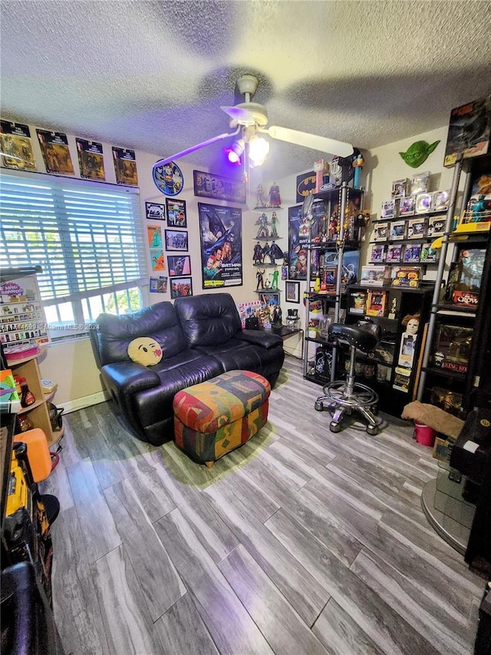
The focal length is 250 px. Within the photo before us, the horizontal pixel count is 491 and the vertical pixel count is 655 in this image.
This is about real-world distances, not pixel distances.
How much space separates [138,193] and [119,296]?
3.60ft

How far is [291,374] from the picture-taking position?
3.21 metres

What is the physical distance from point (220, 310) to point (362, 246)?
1.76 m

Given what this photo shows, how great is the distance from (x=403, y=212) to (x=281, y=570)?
9.03 feet

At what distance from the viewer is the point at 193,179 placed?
299cm

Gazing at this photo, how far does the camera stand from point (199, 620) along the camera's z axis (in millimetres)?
1027

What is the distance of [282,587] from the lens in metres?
1.13

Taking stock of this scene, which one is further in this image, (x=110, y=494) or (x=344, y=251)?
(x=344, y=251)

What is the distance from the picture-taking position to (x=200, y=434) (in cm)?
168

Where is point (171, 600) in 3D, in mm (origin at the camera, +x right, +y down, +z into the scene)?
(-320, 1180, 1088)

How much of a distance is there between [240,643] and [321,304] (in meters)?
2.59

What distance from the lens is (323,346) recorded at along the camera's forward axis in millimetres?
2912

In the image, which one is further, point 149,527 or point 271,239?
point 271,239

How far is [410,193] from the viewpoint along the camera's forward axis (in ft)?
7.42

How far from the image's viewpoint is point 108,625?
1.02m

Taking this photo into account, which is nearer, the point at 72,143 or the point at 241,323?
the point at 72,143

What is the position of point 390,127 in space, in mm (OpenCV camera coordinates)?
(1193, -1652, 2078)

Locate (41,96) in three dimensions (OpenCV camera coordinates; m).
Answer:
(-1.34, -1.52, 1.66)

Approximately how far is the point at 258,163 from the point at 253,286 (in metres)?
2.27

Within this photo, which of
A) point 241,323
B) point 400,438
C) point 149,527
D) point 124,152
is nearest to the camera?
point 149,527

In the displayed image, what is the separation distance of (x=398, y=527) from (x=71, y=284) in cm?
307

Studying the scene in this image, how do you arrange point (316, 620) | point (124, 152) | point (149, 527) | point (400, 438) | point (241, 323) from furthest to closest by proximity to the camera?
point (241, 323)
point (124, 152)
point (400, 438)
point (149, 527)
point (316, 620)

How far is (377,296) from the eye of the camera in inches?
92.1
